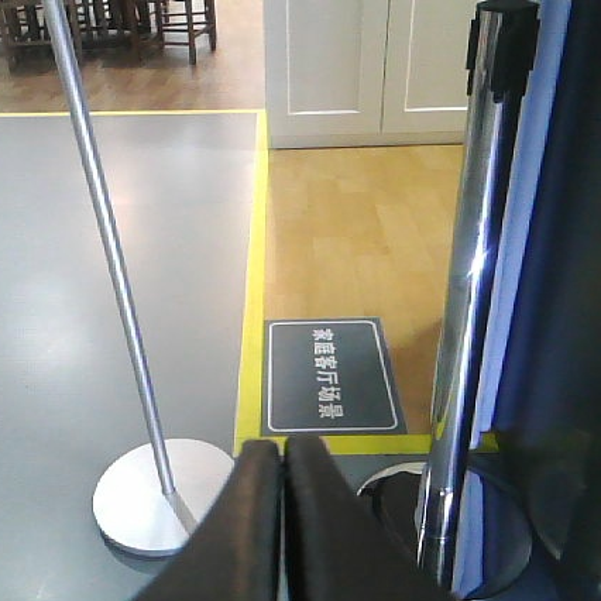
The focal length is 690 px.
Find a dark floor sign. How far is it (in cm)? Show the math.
Pixel: (329, 380)
Opposite edges: (265, 375), (391, 375)
Apparent span = 391 - 265 = 126 px
True span ~ 28.8 cm
Distance from the camera = focal length * true span / apparent span = 690 * 28.8 / 126 = 157.7 cm
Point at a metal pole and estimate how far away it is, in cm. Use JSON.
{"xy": [57, 21], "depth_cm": 82.0}
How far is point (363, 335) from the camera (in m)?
1.74
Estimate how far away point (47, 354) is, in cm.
170.6
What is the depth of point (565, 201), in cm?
97.7
